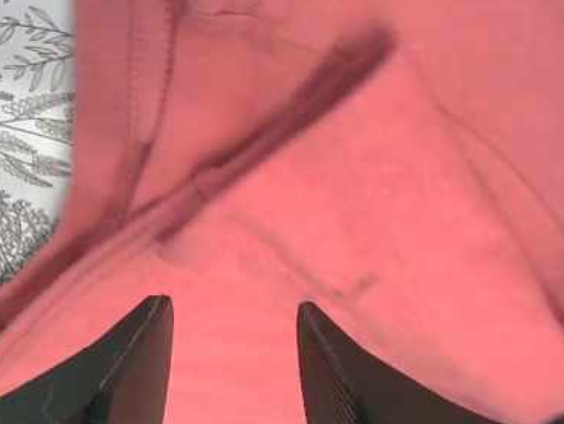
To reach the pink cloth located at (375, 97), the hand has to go right.
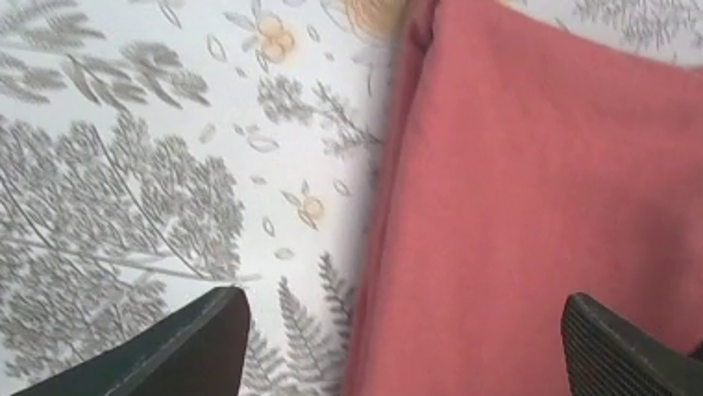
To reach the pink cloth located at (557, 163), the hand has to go right.
